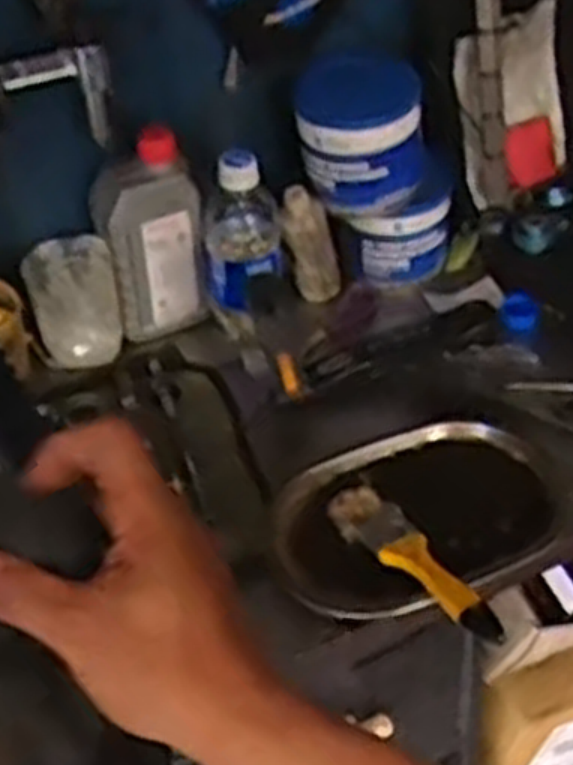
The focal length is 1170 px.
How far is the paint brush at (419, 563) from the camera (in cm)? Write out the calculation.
Edges: (330, 501), (504, 633)
Real span across the view ~ 14.7 cm
Apparent span = sqrt((504 - 330)**2 + (633 - 501)**2) = 218 px
Depth = focal length * real span / apparent span = 1170 * 14.7 / 218 = 78.9 cm
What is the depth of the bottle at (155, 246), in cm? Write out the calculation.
Edges: (141, 130), (196, 323)
Real span across the view ~ 16.8 cm
Apparent span = sqrt((196 - 141)**2 + (323 - 130)**2) = 201 px
Depth = focal length * real span / apparent span = 1170 * 16.8 / 201 = 97.8 cm
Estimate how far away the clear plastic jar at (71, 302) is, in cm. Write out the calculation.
Edges: (60, 237), (86, 369)
Real span across the view ~ 11.2 cm
Apparent span = sqrt((86 - 60)**2 + (369 - 237)**2) = 135 px
Depth = focal length * real span / apparent span = 1170 * 11.2 / 135 = 97.1 cm
